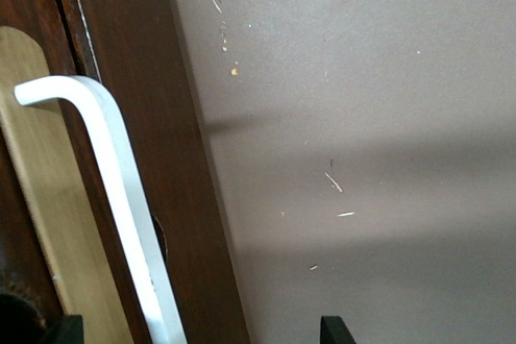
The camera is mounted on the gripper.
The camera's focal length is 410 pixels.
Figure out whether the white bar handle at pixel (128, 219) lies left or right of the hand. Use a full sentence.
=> For alignment with the white bar handle at pixel (128, 219), the direction of travel is left.
